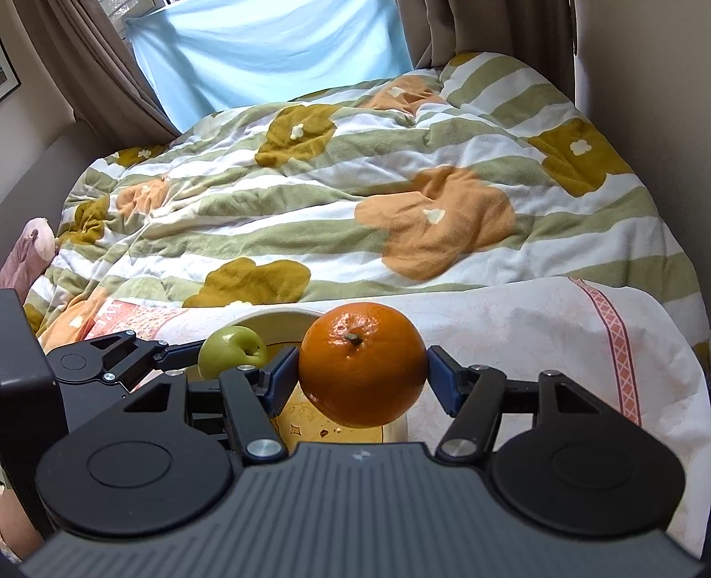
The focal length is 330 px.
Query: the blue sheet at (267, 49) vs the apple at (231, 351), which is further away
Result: the blue sheet
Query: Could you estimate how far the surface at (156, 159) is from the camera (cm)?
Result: approx. 112.3 cm
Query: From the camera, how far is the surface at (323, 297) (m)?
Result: approx. 0.526 m
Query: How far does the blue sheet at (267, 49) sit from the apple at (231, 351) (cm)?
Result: approx. 139.2 cm
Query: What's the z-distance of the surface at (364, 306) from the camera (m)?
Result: approx. 0.138 m
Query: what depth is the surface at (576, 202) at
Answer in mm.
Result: approx. 505 mm
